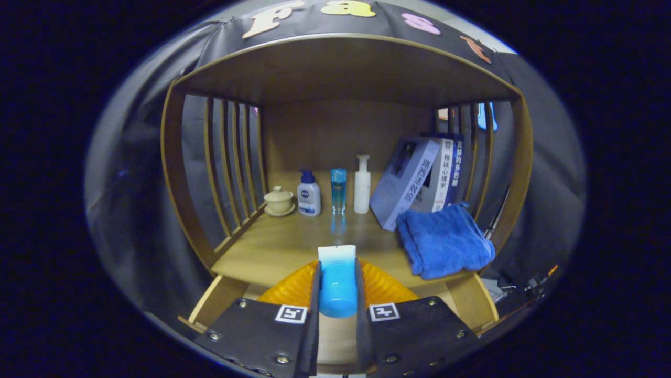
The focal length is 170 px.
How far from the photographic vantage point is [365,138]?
1.551 feet

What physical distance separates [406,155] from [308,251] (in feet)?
1.13

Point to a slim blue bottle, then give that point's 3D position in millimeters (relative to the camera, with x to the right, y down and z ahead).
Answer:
[338,190], at (-2, -18, 456)

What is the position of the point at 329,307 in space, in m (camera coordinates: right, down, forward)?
(-0.007, 0.093, 0.099)

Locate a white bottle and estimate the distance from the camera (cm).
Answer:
[361, 185], 46.0 cm

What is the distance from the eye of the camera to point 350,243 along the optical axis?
0.35 metres

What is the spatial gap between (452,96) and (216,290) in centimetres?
68.0

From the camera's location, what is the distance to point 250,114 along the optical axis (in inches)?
15.58

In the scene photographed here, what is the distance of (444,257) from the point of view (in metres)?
0.22

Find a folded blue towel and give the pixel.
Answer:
(445, 242)

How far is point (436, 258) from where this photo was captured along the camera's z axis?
0.22 meters

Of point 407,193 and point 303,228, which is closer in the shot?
point 407,193

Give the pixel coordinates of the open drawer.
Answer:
(210, 300)

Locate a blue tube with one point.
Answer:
(337, 283)

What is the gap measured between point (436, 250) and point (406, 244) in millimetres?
66

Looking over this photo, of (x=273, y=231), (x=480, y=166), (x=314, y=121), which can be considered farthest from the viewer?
(x=314, y=121)

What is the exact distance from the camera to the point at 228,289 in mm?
247

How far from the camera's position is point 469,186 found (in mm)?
307

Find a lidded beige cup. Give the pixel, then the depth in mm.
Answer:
[279, 201], 441 mm

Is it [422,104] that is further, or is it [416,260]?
[422,104]

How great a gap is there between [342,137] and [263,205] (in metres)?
0.33

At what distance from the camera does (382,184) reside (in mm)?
485

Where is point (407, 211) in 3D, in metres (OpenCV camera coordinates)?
(0.145, 0.038, 0.344)
